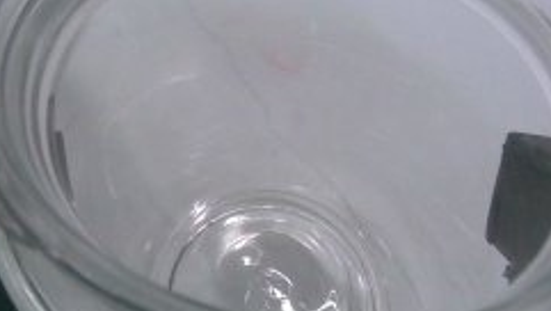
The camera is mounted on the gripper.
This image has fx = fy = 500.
For this image, determine the depth of the point at column 273, row 248.
About 169 mm.
the depth at the point at column 270, row 222?
About 174 mm.
How far is the point at column 252, row 257 from me, looking through this camera?
About 167 mm.
What depth does the camera see the point at column 204, row 241 at?
About 170 mm.
what's the real distance the point at column 273, row 248 to the point at column 270, row 222
About 9 mm.
Say how far the point at column 245, row 268 is from the point at column 252, row 213.
About 20 mm.
If I drew a straight line from the point at column 286, row 213 to the point at column 252, row 257, how long would it be?
About 20 mm.
Please verify whether the lens is less than 390 mm from the point at column 245, row 268.
Yes.
